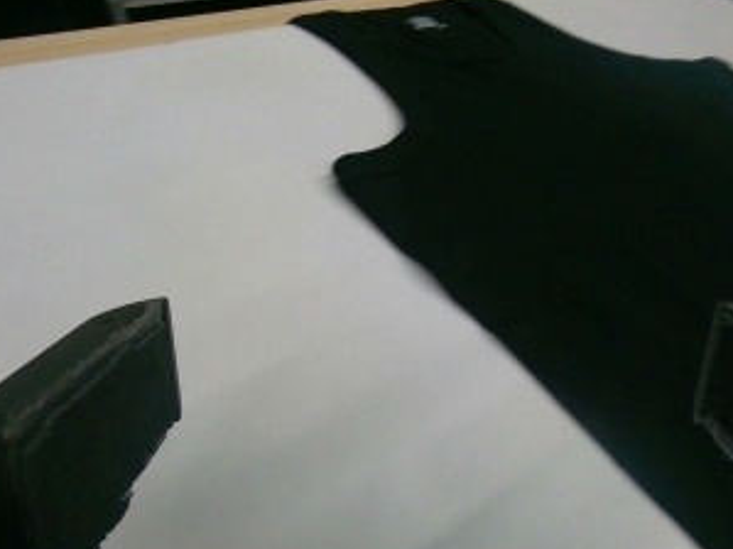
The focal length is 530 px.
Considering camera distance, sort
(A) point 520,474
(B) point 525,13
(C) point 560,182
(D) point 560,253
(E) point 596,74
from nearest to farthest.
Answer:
(A) point 520,474, (D) point 560,253, (C) point 560,182, (E) point 596,74, (B) point 525,13

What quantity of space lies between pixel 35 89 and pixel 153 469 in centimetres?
26.3

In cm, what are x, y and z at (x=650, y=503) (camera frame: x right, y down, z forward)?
(9.3, 7.5, 16.7)

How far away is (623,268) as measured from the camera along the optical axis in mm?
241

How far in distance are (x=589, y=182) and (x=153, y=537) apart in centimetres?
26.2

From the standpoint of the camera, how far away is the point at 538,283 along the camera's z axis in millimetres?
232

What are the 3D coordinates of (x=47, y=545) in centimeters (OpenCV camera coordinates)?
(-3.5, 3.0, 6.0)

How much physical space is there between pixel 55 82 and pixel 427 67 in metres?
0.239

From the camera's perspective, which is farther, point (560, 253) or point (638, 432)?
point (560, 253)

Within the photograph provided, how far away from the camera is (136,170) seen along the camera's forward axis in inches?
10.83

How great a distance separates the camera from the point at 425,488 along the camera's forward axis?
168mm

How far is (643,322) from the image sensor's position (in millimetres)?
219

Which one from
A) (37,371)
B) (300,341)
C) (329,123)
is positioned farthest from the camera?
(329,123)

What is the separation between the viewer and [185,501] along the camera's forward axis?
161 millimetres

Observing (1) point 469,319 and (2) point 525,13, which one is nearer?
(1) point 469,319

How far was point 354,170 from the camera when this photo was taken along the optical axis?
27.7cm

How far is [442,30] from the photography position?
43.5 cm

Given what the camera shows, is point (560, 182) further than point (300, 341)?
Yes

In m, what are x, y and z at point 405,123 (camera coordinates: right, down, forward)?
(0.024, -0.091, 0.321)

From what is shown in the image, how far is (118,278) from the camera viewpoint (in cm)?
22.3

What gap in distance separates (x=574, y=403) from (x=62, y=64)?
1.173ft

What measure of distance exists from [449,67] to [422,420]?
284 millimetres

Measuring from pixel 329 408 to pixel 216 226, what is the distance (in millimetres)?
108
